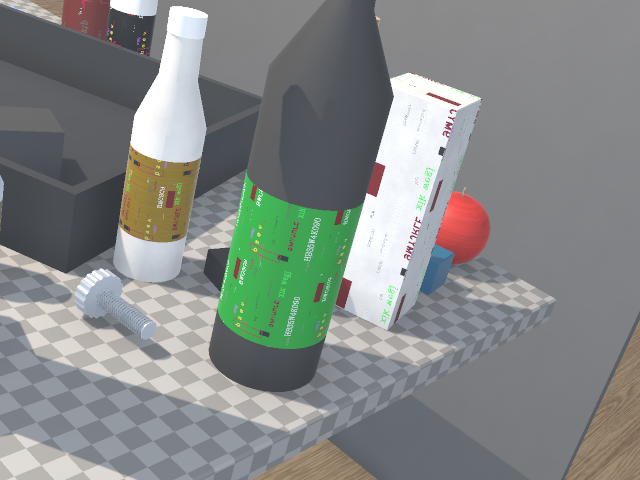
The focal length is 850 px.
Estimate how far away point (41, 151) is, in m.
0.845
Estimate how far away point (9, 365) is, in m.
0.598
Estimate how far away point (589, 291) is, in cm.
120.3
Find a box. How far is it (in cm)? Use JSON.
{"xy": [406, 197], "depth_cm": 71.5}
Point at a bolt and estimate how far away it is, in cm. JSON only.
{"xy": [107, 300], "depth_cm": 65.7}
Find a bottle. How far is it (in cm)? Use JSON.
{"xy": [164, 158], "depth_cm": 69.0}
